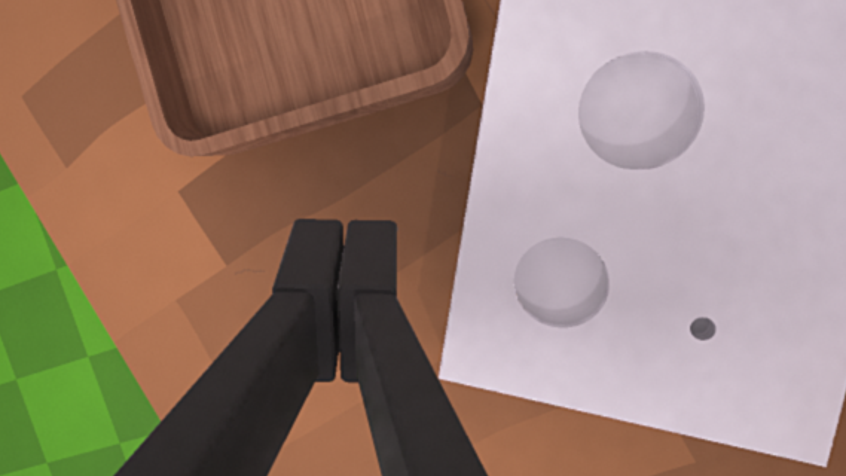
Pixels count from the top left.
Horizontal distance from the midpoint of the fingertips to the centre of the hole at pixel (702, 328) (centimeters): 8.2 centimetres
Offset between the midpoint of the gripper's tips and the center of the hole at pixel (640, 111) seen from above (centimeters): 7.2 centimetres
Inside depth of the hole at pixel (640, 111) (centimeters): 0.5 centimetres
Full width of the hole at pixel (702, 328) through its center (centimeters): 0.6 centimetres
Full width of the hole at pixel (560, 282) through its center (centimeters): 2.3 centimetres
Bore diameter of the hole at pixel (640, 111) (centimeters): 2.8 centimetres
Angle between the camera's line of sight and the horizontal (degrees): 77°
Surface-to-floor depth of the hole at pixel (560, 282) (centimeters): 0.3 centimetres
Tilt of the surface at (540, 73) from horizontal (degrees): 0°
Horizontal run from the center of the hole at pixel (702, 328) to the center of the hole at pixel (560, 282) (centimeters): 3.4 centimetres
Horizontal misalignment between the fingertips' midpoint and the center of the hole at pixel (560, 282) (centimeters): 4.8 centimetres
